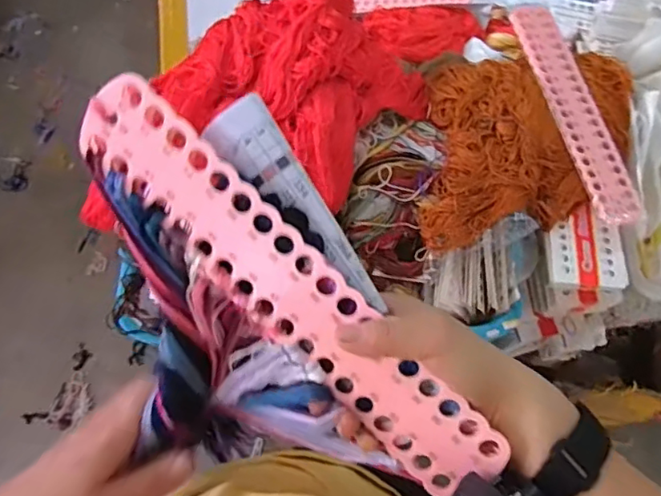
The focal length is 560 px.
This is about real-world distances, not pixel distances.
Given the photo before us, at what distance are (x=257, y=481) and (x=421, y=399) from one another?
13.7 cm

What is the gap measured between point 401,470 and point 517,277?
0.36 metres

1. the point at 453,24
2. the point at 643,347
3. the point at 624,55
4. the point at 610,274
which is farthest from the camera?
the point at 643,347

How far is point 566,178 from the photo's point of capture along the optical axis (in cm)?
62.2

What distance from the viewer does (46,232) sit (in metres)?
1.49

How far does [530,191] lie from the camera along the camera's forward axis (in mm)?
617

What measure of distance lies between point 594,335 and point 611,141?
0.834 feet

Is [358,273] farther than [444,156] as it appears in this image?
No

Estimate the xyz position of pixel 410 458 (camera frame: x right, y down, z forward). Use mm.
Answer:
(46, 120, 317)

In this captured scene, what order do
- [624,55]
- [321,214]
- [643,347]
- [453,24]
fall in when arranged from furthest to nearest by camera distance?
[643,347]
[453,24]
[624,55]
[321,214]

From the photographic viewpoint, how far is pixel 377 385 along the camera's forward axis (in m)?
0.31

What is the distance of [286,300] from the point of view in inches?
12.40

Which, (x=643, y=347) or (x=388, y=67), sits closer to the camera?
(x=388, y=67)

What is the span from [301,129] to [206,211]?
33.0 cm

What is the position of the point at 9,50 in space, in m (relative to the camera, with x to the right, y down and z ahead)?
(-0.903, -0.560, 1.693)

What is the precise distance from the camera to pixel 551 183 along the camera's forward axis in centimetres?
61.8

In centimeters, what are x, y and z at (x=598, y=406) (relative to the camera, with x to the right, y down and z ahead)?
(48.7, 28.8, 98.0)

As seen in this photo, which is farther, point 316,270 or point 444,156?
point 444,156

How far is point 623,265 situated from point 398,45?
17.31 inches

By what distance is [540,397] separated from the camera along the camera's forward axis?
0.31m

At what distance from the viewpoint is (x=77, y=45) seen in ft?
5.85

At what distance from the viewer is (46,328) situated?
4.717ft

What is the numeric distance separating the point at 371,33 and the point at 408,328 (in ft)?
2.15
